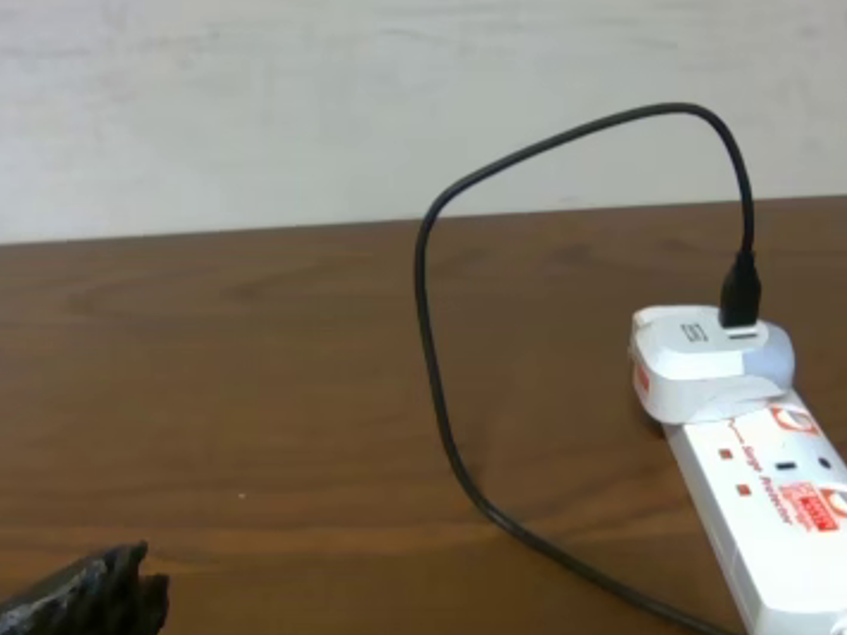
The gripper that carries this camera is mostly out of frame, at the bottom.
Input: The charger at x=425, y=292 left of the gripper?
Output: Yes
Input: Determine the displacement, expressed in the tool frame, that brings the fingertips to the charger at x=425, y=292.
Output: 6.1 centimeters left; 10.9 centimeters down; 38.3 centimeters forward
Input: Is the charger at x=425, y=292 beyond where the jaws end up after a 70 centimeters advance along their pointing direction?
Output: No
